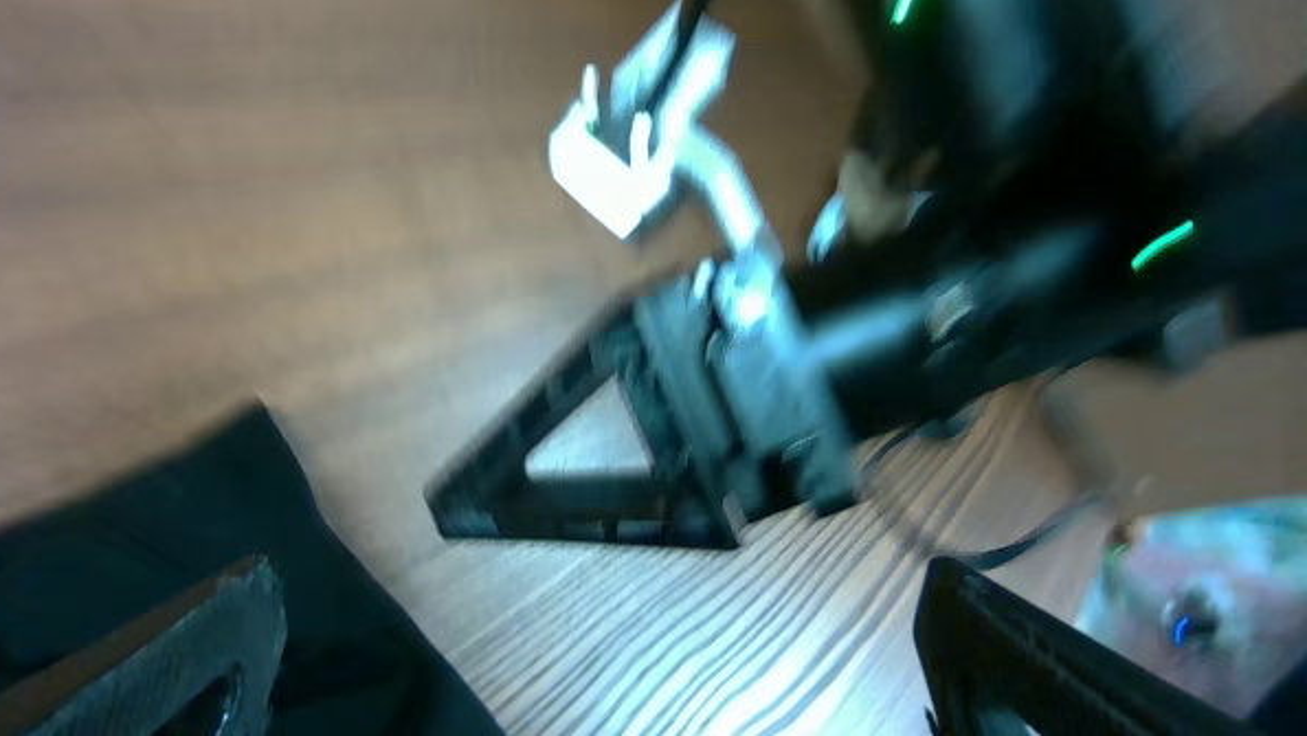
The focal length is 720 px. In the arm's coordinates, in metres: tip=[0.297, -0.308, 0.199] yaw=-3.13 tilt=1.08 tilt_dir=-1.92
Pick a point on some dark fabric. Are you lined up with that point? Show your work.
Dark fabric: pixel (12, 603)
Where the gripper would land if lowered vertically: (267, 683)
Offset right in the image ≈ -0.080 m
Offset up in the image ≈ 0.018 m
Image right, in the arm's axes = (cos(yaw), sin(yaw)) = (cos(-3.13), sin(-3.13)) = (-1.000, -0.012)
Image up, in the arm's axes = (-sin(yaw), cos(yaw)) = (0.012, -1.000)
Move = offset right × image right + offset up × image up = -0.080 × (-1.000, -0.012) + 0.018 × (0.012, -1.000) = (0.080, -0.017) m
Target = tip + move = (0.297, -0.308) + (0.080, -0.017) = (0.377, -0.325) m
Length of the move = √(0.080² + (-0.017)²) = 0.082 m
Lined up (within 0.02 m)? 0.082 ≥ 0.02, so no
